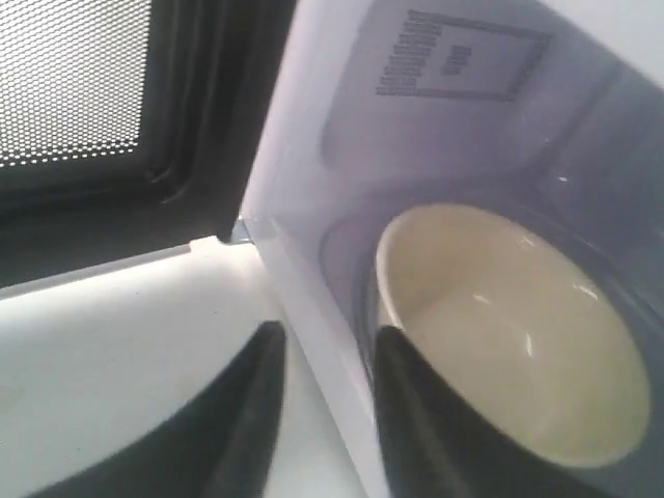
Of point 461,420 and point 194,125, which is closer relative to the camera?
point 461,420

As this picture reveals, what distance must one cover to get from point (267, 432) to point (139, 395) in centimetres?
18.2

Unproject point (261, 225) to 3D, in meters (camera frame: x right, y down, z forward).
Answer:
(-0.042, -0.002, 0.310)

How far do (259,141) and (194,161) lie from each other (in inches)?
1.43

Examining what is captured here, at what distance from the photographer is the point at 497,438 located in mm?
74

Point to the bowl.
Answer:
(519, 323)

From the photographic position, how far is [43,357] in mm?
249

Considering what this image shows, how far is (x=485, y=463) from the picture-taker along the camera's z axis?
0.067 m

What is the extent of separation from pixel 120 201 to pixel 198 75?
8.3cm

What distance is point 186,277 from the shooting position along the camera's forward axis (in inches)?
12.26

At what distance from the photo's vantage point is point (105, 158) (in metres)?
0.261

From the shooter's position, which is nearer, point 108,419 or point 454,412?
point 454,412

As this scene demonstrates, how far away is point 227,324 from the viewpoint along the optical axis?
298 mm

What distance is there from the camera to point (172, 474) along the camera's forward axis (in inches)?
2.41

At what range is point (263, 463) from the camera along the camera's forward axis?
9.3 centimetres

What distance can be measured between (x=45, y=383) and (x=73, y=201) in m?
0.089

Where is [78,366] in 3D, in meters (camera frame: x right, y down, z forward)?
(-0.123, 0.068, 0.252)
